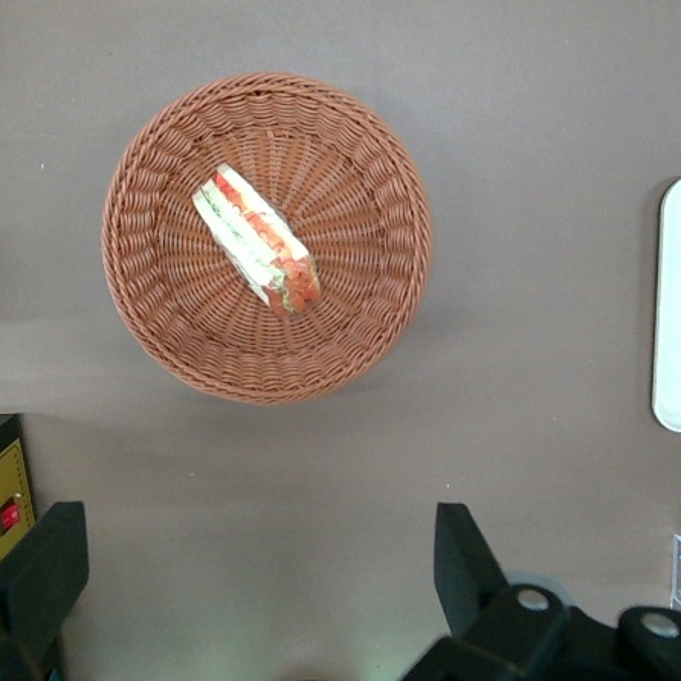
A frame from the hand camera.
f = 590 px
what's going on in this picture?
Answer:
a wrapped sandwich sits in a round brown woven basket on a grey surface, with black gripper parts at the bottom and a few other objects partly in view at the edges.
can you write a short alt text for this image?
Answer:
top-down view of a wrapped sandwich in a round wicker basket on a grey surface.
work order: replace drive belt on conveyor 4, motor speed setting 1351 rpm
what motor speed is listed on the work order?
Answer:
1351 rpm
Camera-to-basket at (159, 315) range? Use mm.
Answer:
561
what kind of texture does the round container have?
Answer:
a woven wicker texture
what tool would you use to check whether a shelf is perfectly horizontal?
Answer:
a spirit level
